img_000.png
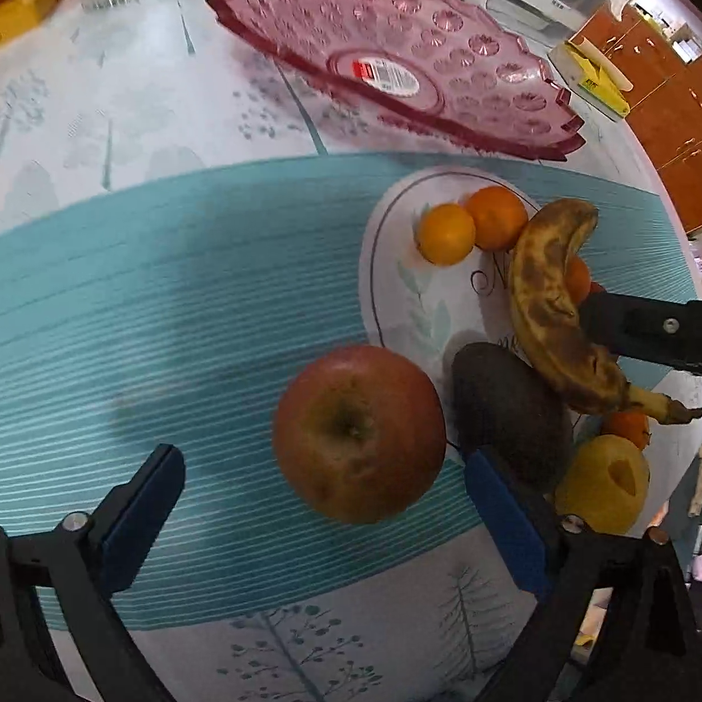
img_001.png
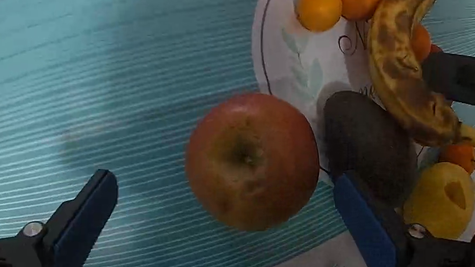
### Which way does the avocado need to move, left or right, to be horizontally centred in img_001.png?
left

